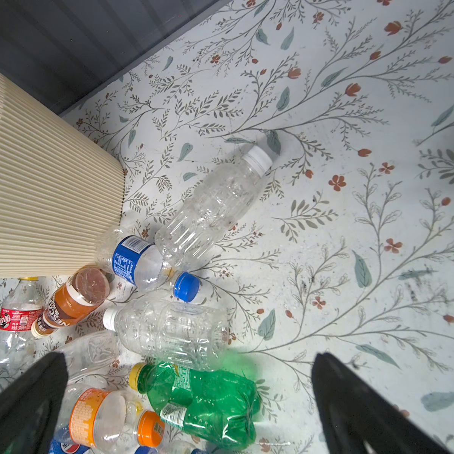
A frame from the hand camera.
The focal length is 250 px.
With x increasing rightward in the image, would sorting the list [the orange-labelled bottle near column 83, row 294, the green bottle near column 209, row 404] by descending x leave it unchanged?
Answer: No
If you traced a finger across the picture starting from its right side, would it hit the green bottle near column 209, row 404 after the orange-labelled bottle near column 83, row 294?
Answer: No
